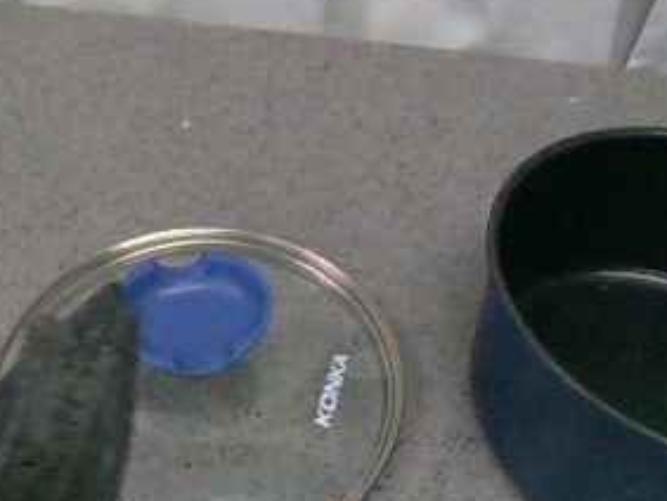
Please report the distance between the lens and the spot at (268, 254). Estimated at 0.459 m.
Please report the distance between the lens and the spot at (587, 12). Estimated at 0.583 m.
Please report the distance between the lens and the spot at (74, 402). Estimated at 0.082 m.
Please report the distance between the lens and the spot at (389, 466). Estimated at 0.385 m.
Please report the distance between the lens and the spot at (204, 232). Estimated at 0.457 m.
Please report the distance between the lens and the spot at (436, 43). Estimated at 0.619 m.
